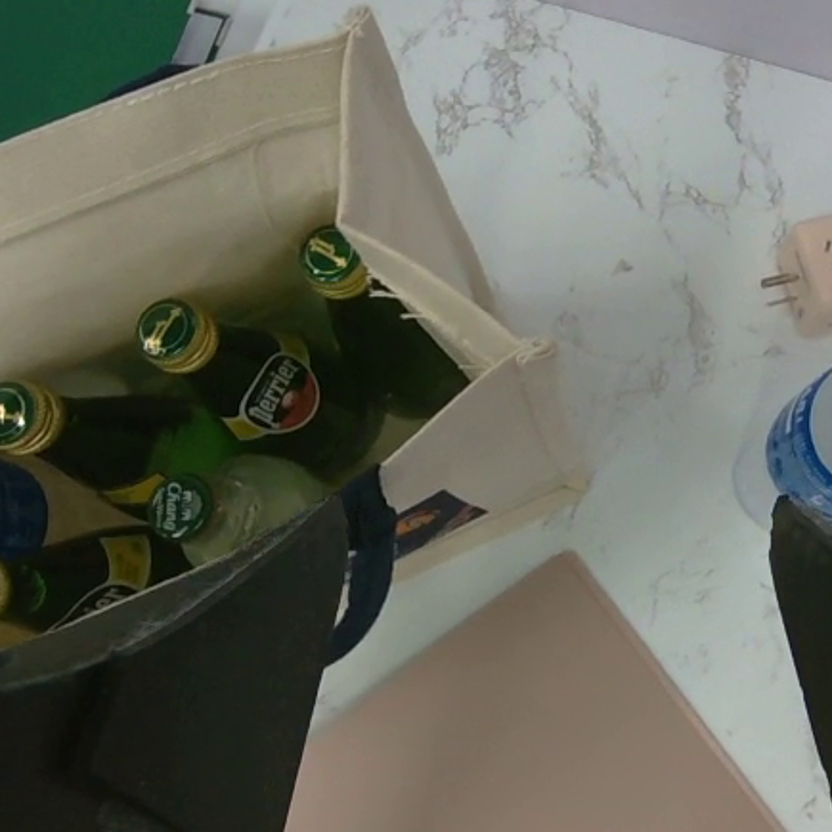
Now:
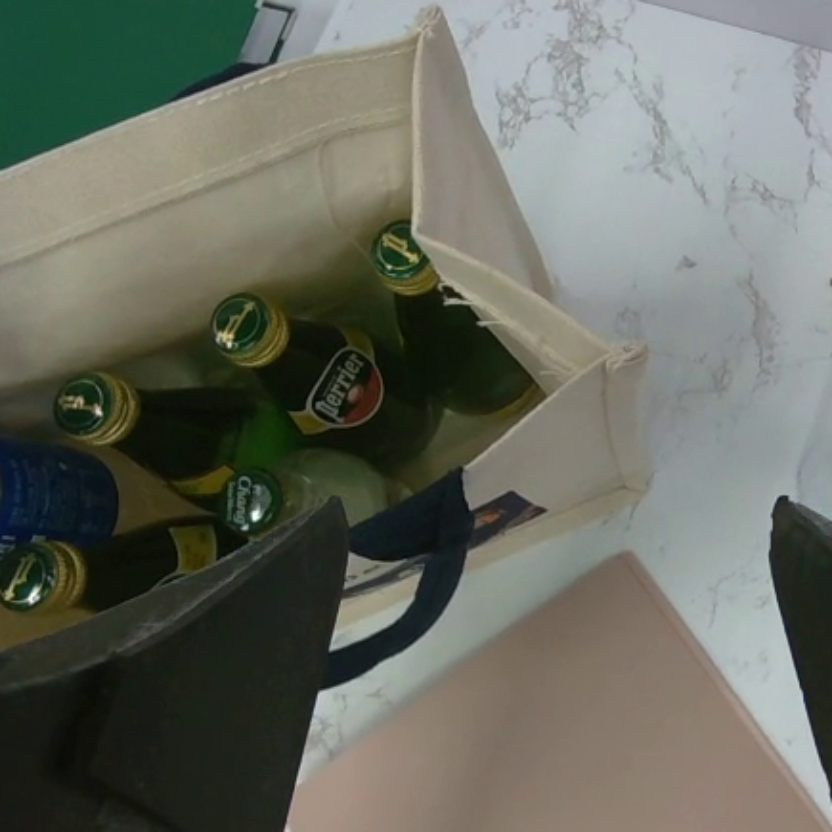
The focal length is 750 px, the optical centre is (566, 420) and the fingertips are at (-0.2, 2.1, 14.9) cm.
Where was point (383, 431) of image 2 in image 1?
[326, 438]
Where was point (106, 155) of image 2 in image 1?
[34, 157]
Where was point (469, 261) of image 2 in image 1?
[391, 253]
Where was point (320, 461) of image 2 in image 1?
[254, 467]
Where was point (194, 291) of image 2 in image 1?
[128, 297]
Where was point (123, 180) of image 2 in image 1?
[53, 182]
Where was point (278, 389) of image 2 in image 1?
[210, 395]
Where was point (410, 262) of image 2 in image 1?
[338, 266]
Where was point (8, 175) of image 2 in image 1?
out of view
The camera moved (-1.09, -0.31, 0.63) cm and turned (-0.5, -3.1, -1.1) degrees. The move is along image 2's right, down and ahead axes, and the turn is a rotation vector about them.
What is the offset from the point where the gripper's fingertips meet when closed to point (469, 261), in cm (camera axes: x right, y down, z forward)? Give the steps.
In image 1: (391, 253)
Lens distortion: small
Corrected for the turn = (391, 253) rotated by (0.5, 3.1, 1.1) degrees = (436, 245)
Parallax in x = 436 − 469 = -33 px
Pixels from centre = 436 − 566 = -130 px
Depth = (focal length × move right − pixels from centre × move ahead) ÷ parallax = (750 × (-1.09) − (-130) × 0.63) ÷ (-33) = (-817.5 − (-81.9)) ÷ (-33) = -735.6 ÷ (-33) = 22.3 cm
Right of the camera = (x − centre x) × depth ÷ focal length = (469 − 566) × 22.3 ÷ 750 = -2.9 cm
Down from the camera = (y − centre y) × depth ÷ focal length = (261 − 420) × 22.3 ÷ 750 = -4.7 cm
Offset = (right, down, depth) − fingertips = (-2.9, -4.7, 22.3) − (-0.2, 2.1, 14.9) = (-2.7, -6.8, 7.4) cm
Would closing now pinch that exact spot? no
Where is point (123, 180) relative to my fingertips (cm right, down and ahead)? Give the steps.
In image 1: (53, 182)
Lens distortion: small
Corrected for the turn = (53, 182) rotated by (0.5, 3.1, 1.1) degrees = (114, 174)
Parallax in x = 114 − 123 = -9 px, too small to triangulate
Depth ≈ 24.9 cm
Right of the camera ≈ -14.9 cm
Down from the camera ≈ -8.1 cm
Offset = (right, down, depth) − fingertips = (-14.9, -8.1, 24.9) − (-0.2, 2.1, 14.9) = (-14.7, -10.2, 10.0) cm
Would closing now pinch that exact spot? no
